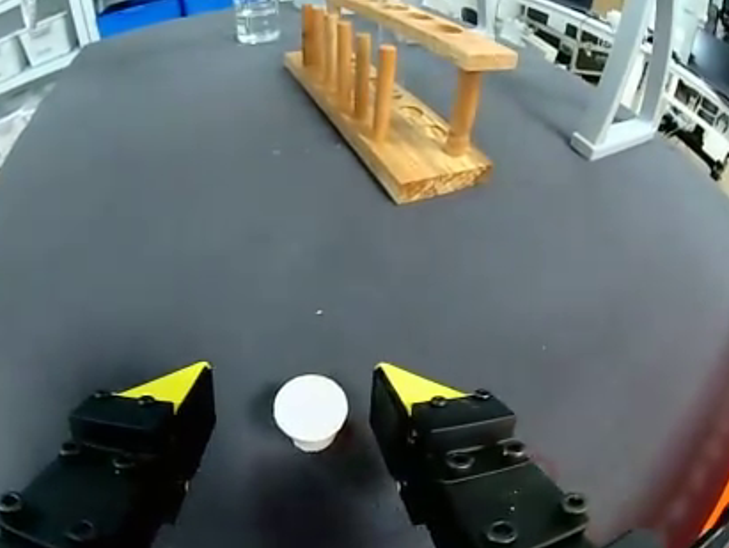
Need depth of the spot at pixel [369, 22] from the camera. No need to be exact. 49 centimetres
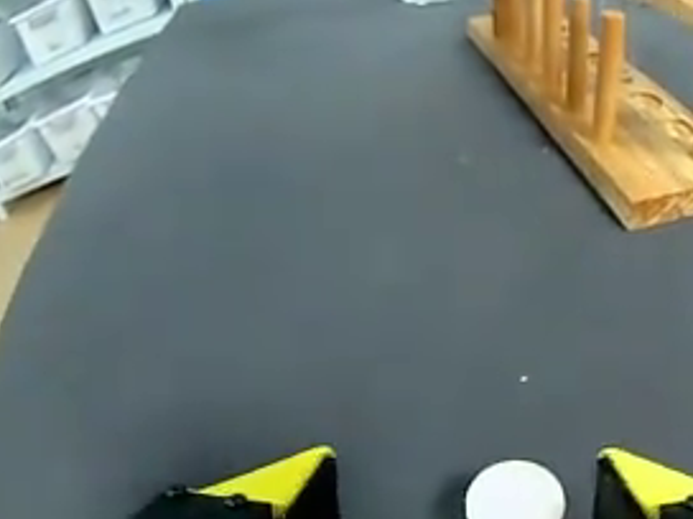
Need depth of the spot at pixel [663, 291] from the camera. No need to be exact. 16 centimetres
